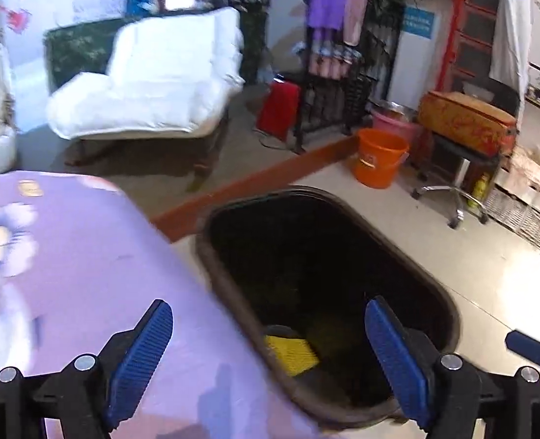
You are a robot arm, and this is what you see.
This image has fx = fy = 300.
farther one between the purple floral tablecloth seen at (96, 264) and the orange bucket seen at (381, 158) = The orange bucket.
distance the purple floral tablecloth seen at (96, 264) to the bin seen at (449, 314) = 33.7 cm.
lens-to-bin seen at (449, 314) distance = 25.8 cm.
